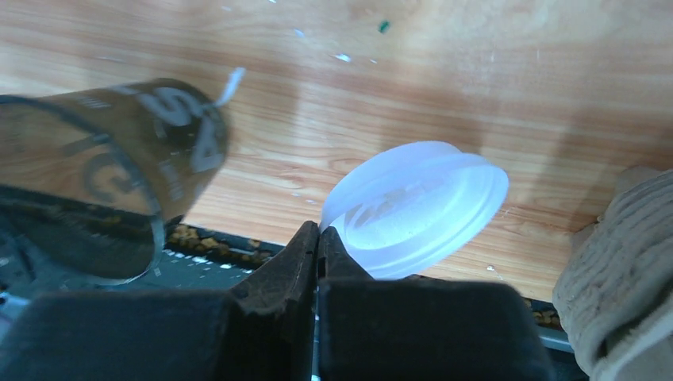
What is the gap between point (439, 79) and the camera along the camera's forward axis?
0.17 m

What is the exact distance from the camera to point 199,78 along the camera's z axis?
0.20m

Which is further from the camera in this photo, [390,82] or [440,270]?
[440,270]

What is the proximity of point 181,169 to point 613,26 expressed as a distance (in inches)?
7.95

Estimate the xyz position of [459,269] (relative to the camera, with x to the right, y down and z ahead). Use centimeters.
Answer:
(8.6, 5.5, 23.2)

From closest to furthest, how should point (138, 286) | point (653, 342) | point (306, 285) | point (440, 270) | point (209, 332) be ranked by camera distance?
point (209, 332) < point (306, 285) < point (653, 342) < point (440, 270) < point (138, 286)

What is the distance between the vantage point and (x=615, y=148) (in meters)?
0.17

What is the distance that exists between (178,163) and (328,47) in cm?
9.5

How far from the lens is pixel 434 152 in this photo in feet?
0.44

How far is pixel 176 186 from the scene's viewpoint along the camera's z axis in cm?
14.7

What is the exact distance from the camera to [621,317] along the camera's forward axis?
130 millimetres

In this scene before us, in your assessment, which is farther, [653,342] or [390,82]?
[390,82]

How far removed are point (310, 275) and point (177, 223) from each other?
9.3 centimetres

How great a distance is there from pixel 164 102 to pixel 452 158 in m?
0.14

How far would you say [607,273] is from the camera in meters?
0.14

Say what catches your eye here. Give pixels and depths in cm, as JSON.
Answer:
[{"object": "cup", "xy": [103, 175], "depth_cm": 11.9}]

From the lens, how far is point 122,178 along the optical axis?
0.12 meters

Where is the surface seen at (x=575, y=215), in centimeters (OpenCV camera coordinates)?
(14.1, 1.6, 19.6)
